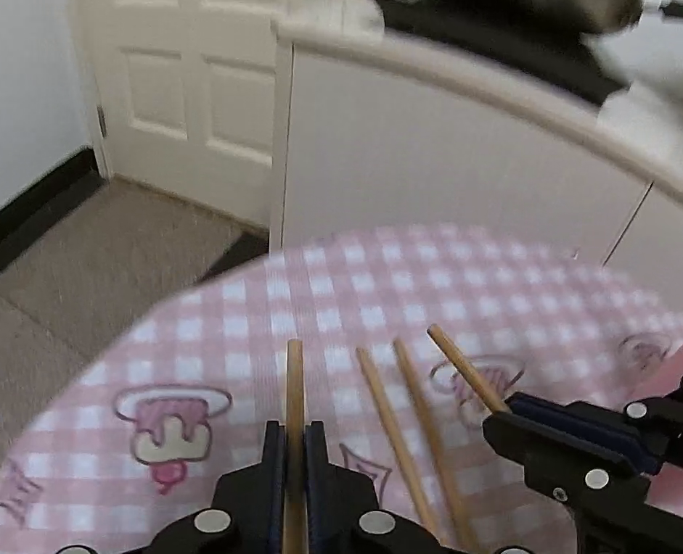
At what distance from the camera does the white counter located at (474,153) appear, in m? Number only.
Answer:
0.417
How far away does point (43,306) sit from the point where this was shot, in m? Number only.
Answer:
1.034
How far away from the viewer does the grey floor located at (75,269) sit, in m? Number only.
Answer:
1.143
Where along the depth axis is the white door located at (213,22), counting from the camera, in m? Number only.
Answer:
0.950
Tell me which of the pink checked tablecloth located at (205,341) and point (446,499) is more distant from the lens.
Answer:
pink checked tablecloth located at (205,341)
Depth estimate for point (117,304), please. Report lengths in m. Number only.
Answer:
1.075
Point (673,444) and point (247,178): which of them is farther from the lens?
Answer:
point (247,178)
